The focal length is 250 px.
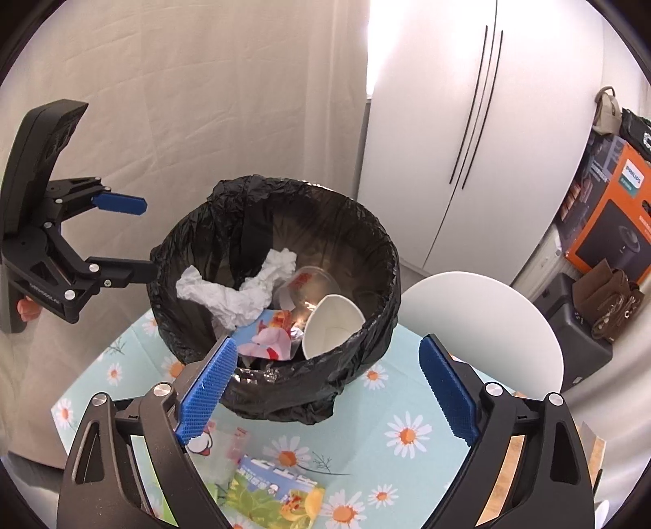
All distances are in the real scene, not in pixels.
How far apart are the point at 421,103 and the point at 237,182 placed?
1.00 meters

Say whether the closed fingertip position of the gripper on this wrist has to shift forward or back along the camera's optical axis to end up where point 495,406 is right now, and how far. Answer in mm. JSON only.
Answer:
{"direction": "back", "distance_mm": 72}

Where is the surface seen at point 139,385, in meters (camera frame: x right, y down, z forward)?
(-0.287, 0.178, 0.279)

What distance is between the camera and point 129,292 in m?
0.51

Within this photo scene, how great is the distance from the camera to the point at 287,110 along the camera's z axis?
2.179 feet

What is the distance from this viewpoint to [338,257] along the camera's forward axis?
13.23 inches

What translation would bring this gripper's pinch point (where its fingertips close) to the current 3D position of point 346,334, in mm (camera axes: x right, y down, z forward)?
(22, 30, 124)

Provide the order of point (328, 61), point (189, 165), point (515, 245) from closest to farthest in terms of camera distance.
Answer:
point (189, 165), point (328, 61), point (515, 245)

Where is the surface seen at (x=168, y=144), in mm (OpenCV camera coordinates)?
(-354, -285, 433)

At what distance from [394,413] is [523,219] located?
1.08 meters

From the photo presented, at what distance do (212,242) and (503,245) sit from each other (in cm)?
124.5

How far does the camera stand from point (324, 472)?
23.5cm

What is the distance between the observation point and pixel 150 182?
1.453ft

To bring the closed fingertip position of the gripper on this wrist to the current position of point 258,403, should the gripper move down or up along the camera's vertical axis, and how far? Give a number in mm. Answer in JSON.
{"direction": "down", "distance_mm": 47}

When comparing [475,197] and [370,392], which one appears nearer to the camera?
[370,392]

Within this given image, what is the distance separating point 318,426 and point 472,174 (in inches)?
44.15

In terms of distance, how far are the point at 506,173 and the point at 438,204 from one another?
0.39 m

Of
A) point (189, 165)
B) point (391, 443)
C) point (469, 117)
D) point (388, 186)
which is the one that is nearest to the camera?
point (391, 443)

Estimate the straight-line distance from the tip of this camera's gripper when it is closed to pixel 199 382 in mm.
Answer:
71

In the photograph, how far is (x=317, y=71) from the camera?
64.7 centimetres

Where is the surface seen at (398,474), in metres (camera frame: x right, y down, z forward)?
(0.094, 0.260, 0.231)

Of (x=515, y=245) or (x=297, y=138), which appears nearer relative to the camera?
(x=297, y=138)

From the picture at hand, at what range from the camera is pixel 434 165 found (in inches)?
40.04

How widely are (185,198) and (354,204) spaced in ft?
1.60

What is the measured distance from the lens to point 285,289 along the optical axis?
328 millimetres

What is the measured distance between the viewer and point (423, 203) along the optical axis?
1173 mm

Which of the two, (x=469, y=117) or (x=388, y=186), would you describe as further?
(x=388, y=186)
